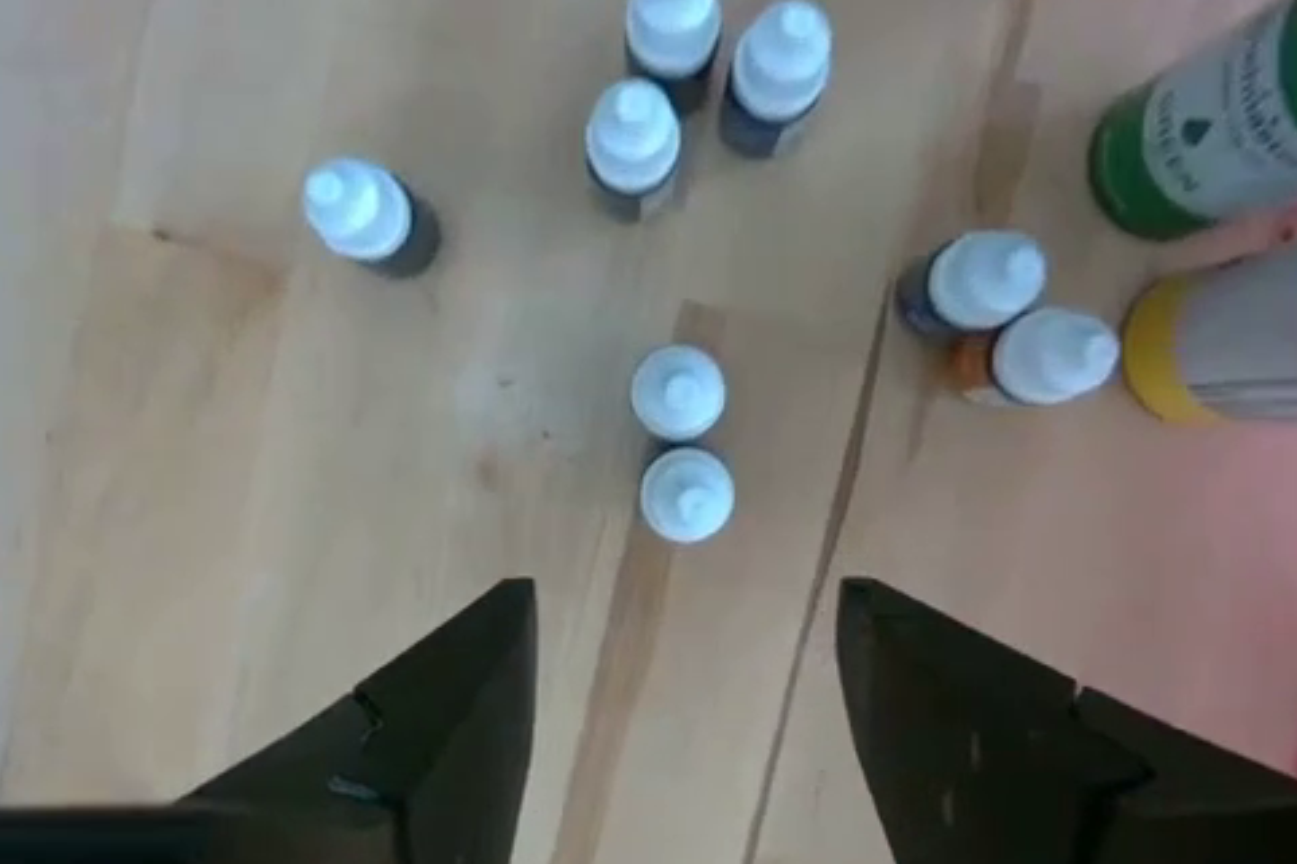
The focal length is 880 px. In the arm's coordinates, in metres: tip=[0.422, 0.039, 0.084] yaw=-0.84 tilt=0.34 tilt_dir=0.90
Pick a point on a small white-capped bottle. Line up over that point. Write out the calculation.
Small white-capped bottle: pixel (684, 485)
Going straight down, the gripper lands at: (693, 553)
Error right in the picture ≈ -0.002 m
Error up in the picture ≈ 0.017 m
Picture right, in the arm's axes = (cos(yaw), sin(yaw)) = (cos(-0.84), sin(-0.84)) = (0.667, -0.745)
Picture up, in the arm's axes = (-sin(yaw), cos(yaw)) = (0.745, 0.667)
Move = error right × picture right + error up × picture up = -0.002 × (0.667, -0.745) + 0.017 × (0.745, 0.667) = (0.011, 0.013) m
New position = tip + move = (0.422, 0.039) + (0.011, 0.013) = (0.433, 0.052) m
Length of the move = √(0.011² + 0.013²) = 0.017 m
Already lined up (within 0.02 m)? 0.017 < 0.02, so yes
